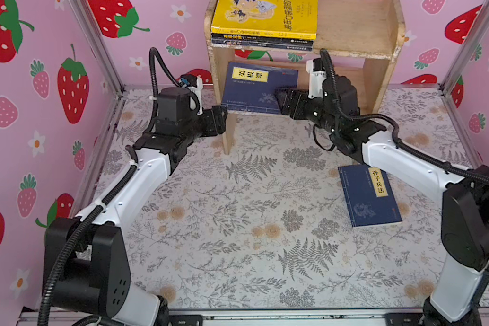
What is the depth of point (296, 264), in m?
0.86
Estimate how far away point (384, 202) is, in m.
0.94
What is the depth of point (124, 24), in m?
1.08
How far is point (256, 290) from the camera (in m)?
0.82
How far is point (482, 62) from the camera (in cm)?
109.4
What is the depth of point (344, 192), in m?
0.97
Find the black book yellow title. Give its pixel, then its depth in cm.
(266, 42), 70.8 cm
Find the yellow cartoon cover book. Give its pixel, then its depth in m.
(255, 9), 0.722 m
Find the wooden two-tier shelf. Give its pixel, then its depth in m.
(366, 28), 0.752 m
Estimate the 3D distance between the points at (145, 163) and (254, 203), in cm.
44.8
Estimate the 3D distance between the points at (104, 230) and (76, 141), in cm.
67.6
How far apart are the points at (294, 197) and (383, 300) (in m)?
0.33
